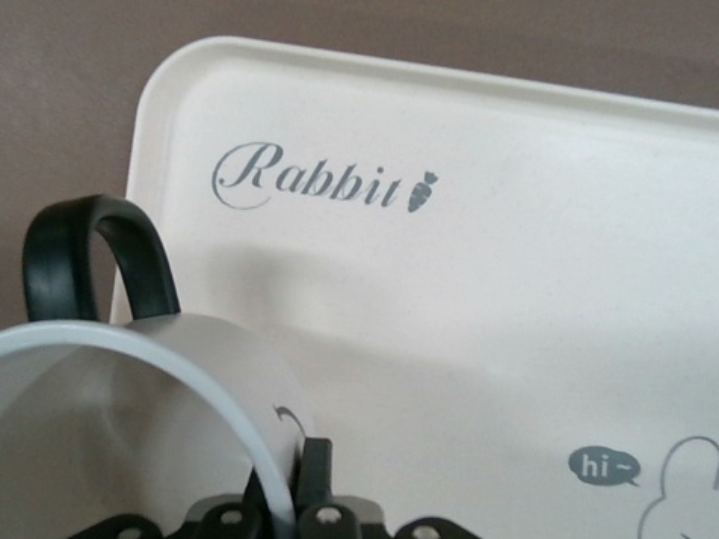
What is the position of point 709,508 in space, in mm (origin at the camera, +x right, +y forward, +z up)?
(136, 233, -93)

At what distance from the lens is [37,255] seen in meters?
0.129

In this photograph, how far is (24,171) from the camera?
23.1 cm

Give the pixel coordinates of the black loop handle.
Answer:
(92, 258)

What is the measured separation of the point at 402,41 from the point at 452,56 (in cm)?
2.0

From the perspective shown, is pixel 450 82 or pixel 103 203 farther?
pixel 450 82

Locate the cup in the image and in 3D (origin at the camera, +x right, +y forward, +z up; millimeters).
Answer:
(70,477), at (-88, 173, -63)

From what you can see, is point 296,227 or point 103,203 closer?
point 103,203

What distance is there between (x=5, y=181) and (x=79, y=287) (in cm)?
13.4

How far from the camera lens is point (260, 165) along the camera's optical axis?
0.741 feet

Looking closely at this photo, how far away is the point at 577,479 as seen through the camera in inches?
9.16

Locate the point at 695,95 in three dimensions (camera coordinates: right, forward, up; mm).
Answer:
(126, 224, 65)

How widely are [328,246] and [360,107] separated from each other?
54 millimetres

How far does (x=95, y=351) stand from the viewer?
166 mm

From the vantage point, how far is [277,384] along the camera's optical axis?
159 millimetres

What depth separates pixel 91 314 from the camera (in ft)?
0.436

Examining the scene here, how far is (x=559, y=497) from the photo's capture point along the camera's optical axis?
0.233 metres

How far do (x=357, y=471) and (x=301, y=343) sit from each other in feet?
0.185
